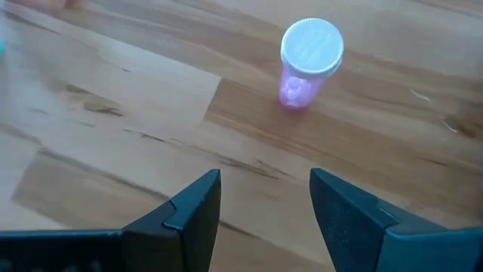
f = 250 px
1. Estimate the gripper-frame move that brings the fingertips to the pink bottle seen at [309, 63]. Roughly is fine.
right: 0.02 m, up: 0.05 m, forward: 0.01 m
